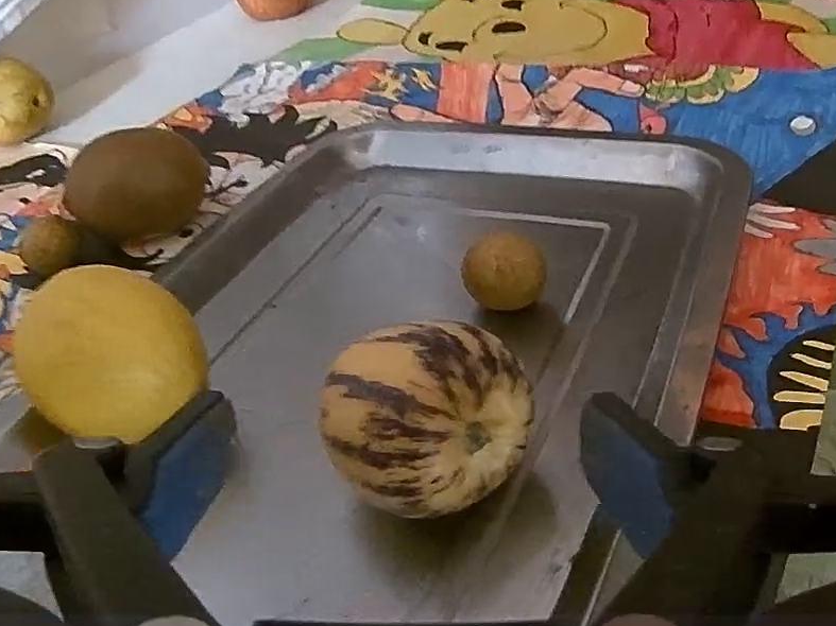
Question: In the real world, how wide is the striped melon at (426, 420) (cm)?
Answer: The estimated width of the striped melon at (426, 420) is 5.2 centimetres.

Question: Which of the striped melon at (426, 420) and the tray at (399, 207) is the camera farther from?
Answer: Seen from the camera, of the striped melon at (426, 420) and the tray at (399, 207) the further one is the tray.

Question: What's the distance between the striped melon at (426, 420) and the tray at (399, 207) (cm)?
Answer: Measured in 3D, the distance from the striped melon at (426, 420) to the tray at (399, 207) is 17.2 centimetres.

